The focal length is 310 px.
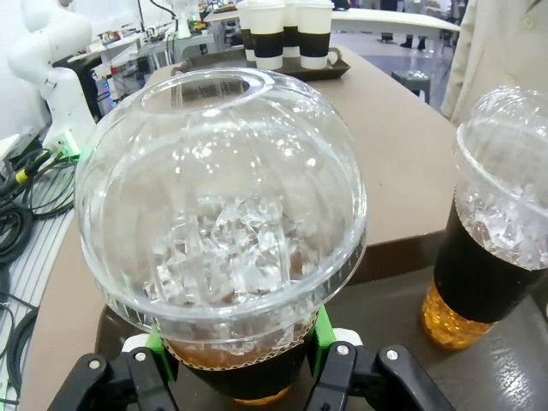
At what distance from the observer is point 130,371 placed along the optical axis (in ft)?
0.266

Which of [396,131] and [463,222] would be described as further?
[396,131]

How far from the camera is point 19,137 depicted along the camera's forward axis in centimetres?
86.1

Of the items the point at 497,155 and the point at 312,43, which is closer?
the point at 497,155

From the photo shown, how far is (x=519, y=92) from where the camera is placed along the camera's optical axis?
10.2cm

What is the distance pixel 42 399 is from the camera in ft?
0.561

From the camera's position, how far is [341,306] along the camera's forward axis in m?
0.234

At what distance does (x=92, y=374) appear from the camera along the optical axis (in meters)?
0.076

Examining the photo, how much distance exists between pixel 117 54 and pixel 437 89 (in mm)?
3142

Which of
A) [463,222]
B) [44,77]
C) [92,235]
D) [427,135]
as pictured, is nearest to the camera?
[92,235]

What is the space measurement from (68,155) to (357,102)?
0.750 meters

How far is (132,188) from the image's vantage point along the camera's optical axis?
0.258ft

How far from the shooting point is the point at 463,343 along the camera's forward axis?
181mm

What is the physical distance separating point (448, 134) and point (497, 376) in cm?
38.1

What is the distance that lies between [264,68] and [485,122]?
0.651m

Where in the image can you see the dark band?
(235, 371)

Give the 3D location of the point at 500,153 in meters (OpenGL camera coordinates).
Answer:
(0.096, 0.025, -0.106)

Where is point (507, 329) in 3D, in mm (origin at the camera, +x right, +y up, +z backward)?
(194, -97, -192)
